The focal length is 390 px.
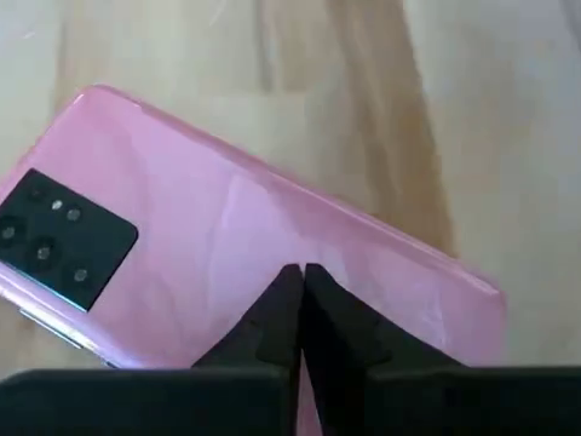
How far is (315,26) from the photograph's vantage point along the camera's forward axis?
12.0 centimetres

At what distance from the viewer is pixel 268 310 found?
0.249ft

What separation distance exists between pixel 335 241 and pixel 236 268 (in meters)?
0.030

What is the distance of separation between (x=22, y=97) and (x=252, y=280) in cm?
8.2

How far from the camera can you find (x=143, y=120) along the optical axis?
0.377ft

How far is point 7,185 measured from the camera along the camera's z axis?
0.102m

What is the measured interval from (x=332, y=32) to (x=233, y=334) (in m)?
0.096

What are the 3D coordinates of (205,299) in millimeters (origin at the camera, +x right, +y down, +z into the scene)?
(-24, 23, 111)

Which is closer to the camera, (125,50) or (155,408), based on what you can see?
(155,408)

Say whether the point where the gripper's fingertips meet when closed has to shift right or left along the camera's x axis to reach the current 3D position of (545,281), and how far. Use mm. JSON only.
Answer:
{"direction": "right", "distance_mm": 64}

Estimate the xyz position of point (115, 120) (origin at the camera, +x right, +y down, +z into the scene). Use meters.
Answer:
(-0.052, -0.029, 0.113)

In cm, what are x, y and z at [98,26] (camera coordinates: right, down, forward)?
(-5.6, -5.6, 11.1)

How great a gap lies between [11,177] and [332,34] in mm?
101

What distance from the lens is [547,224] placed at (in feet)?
0.363

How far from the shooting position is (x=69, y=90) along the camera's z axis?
0.345 feet

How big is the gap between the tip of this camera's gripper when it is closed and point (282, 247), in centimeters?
1.3

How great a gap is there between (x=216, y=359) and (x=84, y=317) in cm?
6.1

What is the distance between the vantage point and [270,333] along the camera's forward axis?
6.7 centimetres

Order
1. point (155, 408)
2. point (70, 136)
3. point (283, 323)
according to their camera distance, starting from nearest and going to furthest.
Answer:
point (155, 408), point (283, 323), point (70, 136)

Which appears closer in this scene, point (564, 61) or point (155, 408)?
point (155, 408)

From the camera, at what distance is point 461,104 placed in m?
0.118

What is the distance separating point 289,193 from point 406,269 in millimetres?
40

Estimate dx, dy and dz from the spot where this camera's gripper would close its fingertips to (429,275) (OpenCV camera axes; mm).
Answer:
(36, -2, 4)

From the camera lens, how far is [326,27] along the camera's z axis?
0.394 feet

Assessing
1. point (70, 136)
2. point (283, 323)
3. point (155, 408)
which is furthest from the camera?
point (70, 136)

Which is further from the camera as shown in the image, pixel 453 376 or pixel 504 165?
pixel 504 165
